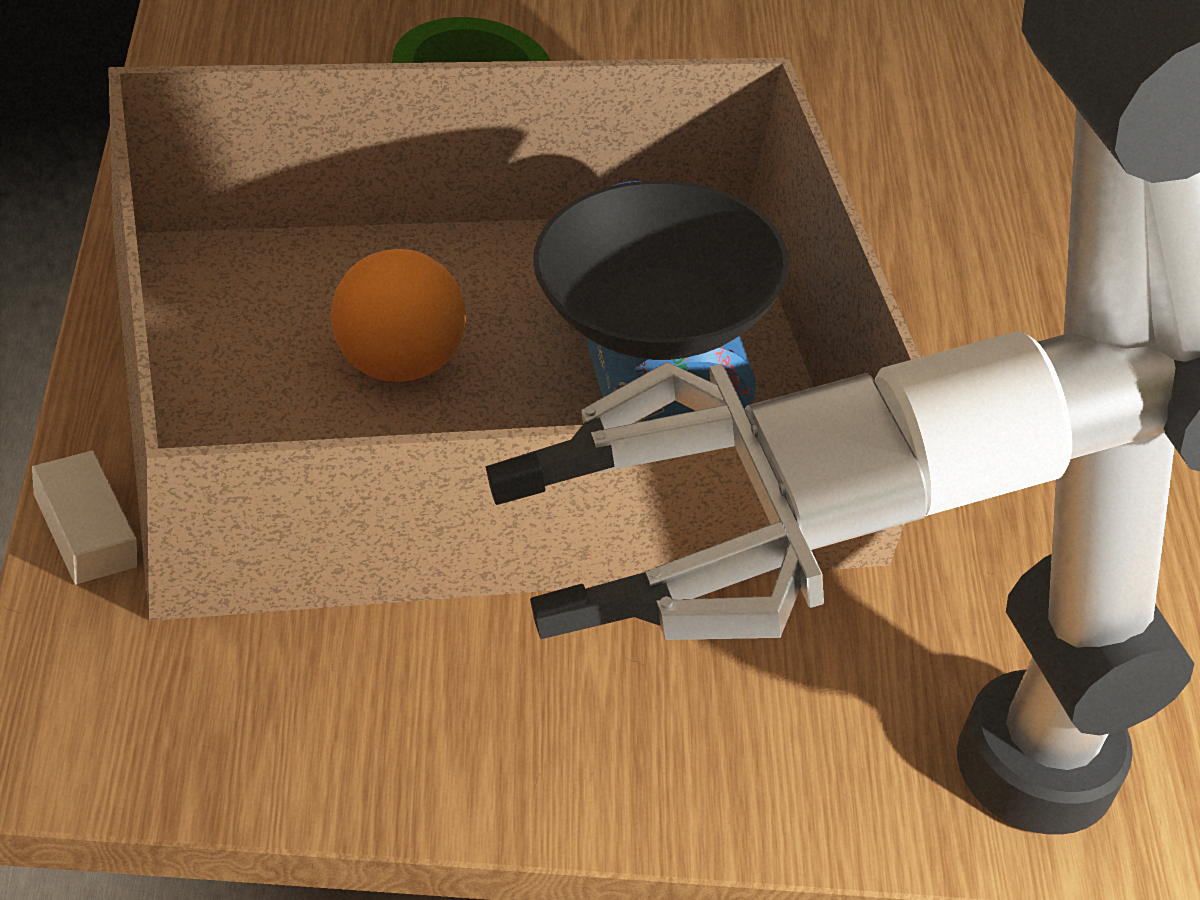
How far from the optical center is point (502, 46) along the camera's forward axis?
141.2 centimetres

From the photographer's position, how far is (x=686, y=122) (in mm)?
1323

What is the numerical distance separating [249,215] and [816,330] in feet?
1.133

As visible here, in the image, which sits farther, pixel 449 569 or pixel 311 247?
pixel 311 247

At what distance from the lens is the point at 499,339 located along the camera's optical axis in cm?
127.6

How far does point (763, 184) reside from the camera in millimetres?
1352

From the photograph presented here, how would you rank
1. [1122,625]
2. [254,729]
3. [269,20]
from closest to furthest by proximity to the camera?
[1122,625] → [254,729] → [269,20]

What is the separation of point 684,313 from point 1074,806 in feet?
1.085

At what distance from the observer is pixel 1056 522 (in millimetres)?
957

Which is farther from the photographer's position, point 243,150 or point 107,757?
point 243,150

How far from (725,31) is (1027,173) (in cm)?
23.6

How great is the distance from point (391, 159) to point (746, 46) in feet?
1.105

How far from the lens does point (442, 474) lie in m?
1.067

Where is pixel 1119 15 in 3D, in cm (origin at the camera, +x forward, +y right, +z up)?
(72.4, 17.3, 14.4)

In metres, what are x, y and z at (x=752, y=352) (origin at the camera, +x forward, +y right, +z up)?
(1.298, 0.091, 0.058)

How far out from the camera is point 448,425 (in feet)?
4.007

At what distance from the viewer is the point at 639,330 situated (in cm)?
116.9

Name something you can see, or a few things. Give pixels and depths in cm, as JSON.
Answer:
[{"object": "box", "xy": [84, 517], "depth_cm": 111.1}]
